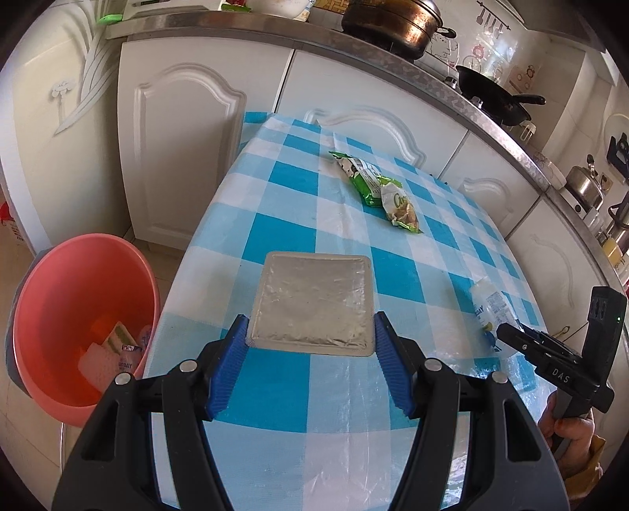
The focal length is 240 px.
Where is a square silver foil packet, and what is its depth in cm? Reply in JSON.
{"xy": [315, 303], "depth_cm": 12.2}
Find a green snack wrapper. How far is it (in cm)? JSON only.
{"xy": [377, 185], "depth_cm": 30.0}
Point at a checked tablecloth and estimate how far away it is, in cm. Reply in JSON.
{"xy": [275, 220], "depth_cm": 21.0}
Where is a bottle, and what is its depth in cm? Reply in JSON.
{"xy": [491, 307], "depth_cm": 19.7}
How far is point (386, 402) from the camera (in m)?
0.133
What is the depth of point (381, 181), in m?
0.276
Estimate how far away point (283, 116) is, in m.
0.411
